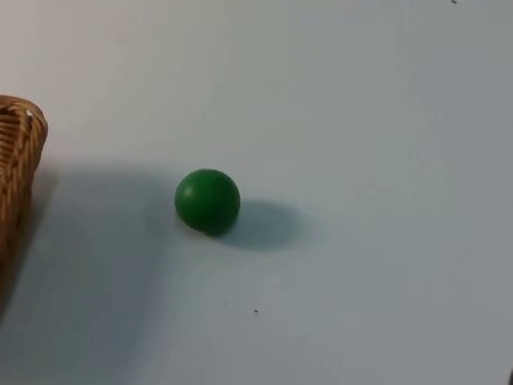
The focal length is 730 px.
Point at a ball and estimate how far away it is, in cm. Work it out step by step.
Position in the image: (207, 201)
Endpoints: (207, 169), (207, 234)
Span in pixels = 234 - 169 = 65 px
Physical span ≈ 4.4 cm
Distance = focal length × physical span / span in pixels = 730 × 4.4 / 65 = 49.4 cm
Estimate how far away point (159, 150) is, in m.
0.56
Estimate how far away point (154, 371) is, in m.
0.43
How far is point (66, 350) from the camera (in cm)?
44.7
